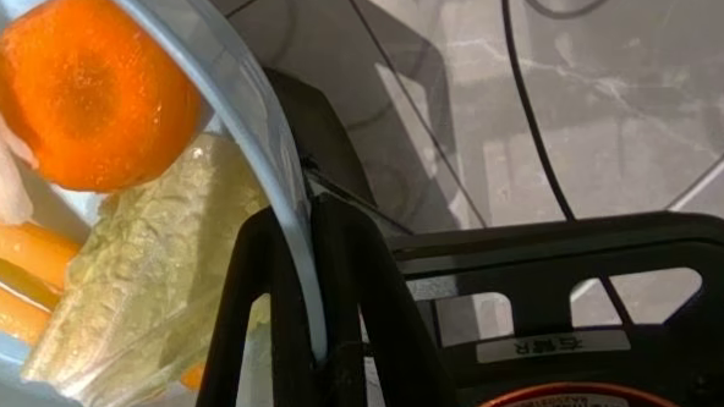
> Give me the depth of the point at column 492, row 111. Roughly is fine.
About 0.73 metres.
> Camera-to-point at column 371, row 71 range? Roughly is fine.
About 0.71 metres.
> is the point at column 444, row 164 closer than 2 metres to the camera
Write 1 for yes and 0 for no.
1
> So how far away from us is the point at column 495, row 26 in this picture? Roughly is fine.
About 0.69 metres.
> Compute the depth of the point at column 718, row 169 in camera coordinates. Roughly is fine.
About 0.76 metres.
